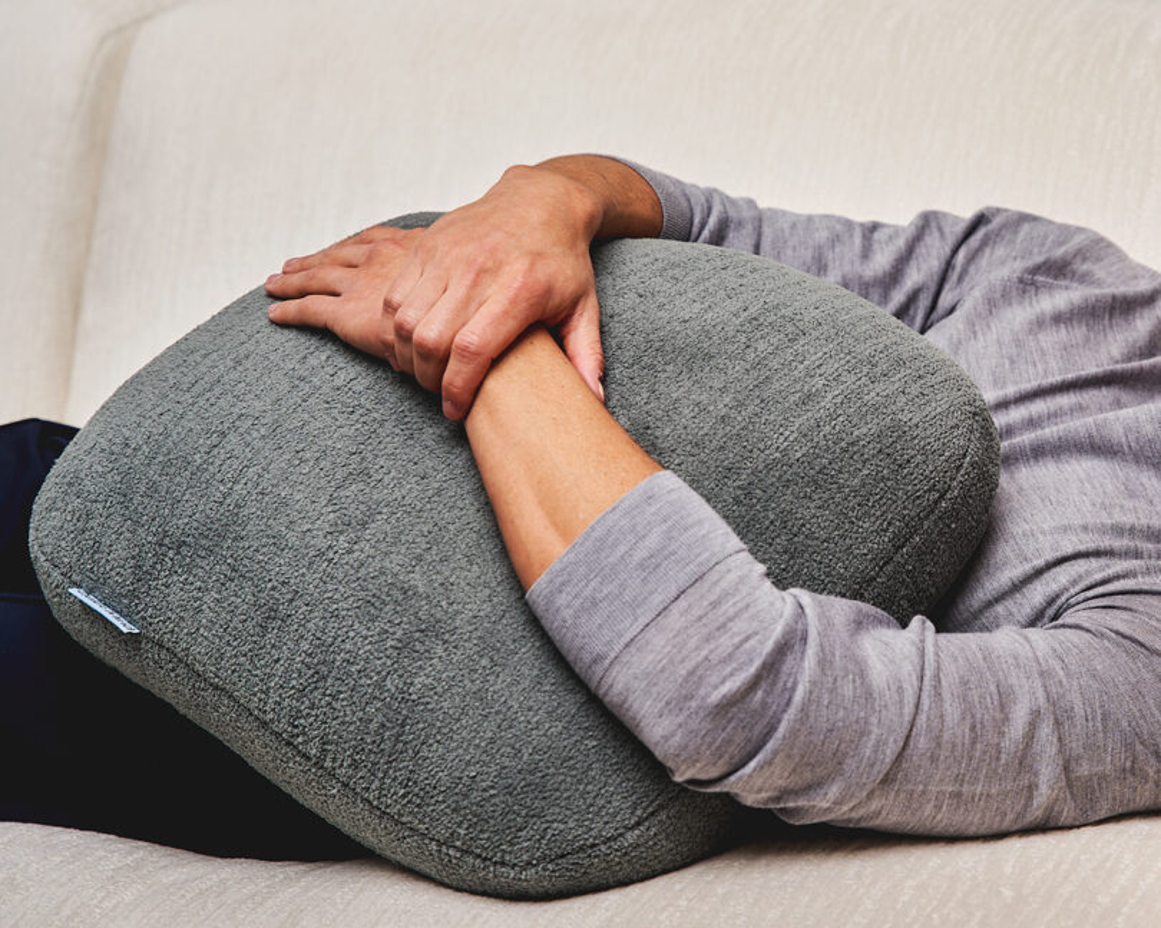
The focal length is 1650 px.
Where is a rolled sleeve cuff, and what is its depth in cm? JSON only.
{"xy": [628, 570], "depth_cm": 76.5}
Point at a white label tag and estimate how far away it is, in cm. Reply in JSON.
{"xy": [105, 610], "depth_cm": 83.1}
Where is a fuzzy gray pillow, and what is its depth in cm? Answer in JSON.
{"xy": [417, 593], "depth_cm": 78.9}
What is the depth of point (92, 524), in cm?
84.4
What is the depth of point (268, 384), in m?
0.859
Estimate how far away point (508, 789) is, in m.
0.766
